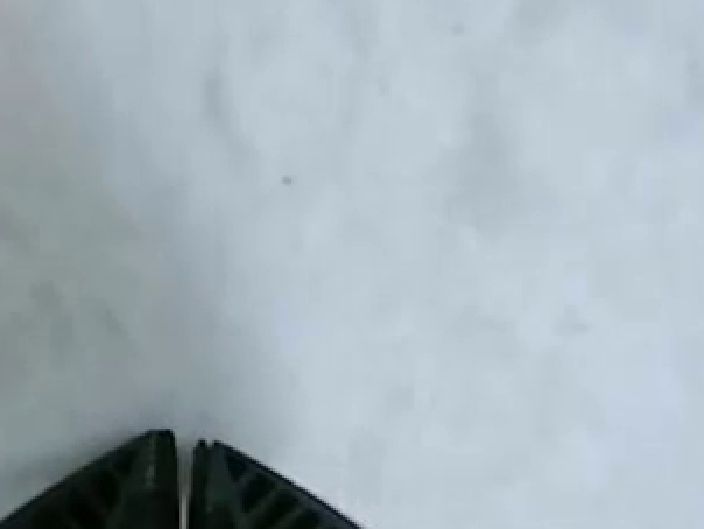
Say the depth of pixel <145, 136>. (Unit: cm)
I'd estimate 11.0 cm.
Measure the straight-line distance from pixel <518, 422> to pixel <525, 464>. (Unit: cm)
0.5 cm
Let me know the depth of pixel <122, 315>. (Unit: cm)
That's 11.3 cm.
